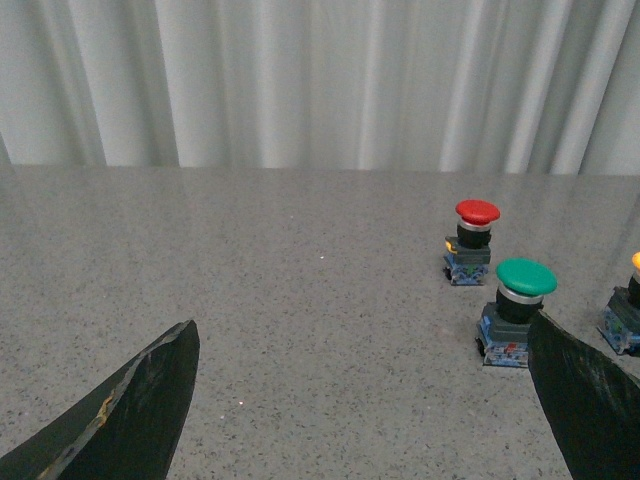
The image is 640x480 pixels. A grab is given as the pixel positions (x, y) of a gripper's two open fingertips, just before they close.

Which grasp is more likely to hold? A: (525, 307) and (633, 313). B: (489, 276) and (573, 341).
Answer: B

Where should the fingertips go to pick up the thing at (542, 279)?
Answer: [[472, 293], [563, 322]]

